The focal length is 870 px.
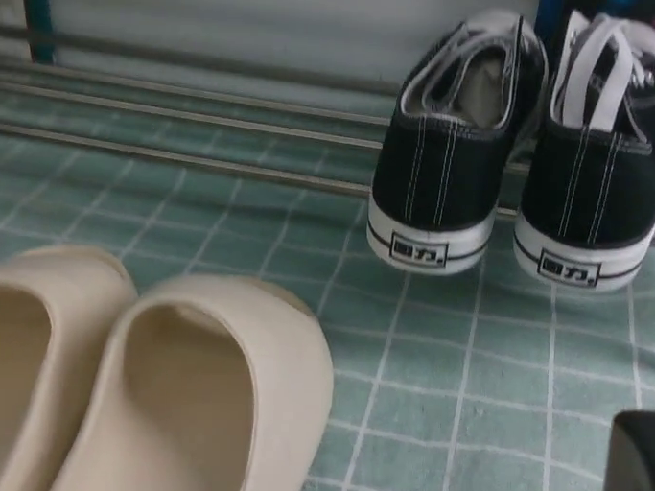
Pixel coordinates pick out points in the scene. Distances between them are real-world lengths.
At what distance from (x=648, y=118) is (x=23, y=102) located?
530mm

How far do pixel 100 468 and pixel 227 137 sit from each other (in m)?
0.38

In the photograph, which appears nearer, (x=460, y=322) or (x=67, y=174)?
(x=460, y=322)

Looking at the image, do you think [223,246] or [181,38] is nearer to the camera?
[223,246]

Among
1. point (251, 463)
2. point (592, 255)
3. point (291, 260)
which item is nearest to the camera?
point (251, 463)

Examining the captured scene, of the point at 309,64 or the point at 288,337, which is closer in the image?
the point at 288,337

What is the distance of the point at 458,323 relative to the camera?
20.82 inches

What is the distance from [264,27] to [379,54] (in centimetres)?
10.4

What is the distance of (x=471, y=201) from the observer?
474mm

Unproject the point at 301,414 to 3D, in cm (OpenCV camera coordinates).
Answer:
(-1.2, 8.1, 41.5)

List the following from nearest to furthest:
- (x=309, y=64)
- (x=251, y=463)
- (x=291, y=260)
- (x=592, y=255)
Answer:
(x=251, y=463) < (x=592, y=255) < (x=291, y=260) < (x=309, y=64)

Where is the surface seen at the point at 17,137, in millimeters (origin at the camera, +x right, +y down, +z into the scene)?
(-236, -82, 661)

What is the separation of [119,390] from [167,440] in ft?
0.12

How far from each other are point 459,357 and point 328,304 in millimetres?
88

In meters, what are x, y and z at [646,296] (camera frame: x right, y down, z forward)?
(0.202, 0.033, 0.556)

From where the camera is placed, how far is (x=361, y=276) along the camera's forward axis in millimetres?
564

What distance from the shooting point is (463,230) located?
47.5 cm

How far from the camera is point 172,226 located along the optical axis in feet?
1.97

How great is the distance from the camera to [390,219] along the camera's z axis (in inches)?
18.97

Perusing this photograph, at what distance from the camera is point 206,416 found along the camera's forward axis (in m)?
0.43

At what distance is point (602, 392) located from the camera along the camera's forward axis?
48.6 cm

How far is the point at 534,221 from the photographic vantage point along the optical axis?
1.551ft

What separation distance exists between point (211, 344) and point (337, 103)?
0.37 meters
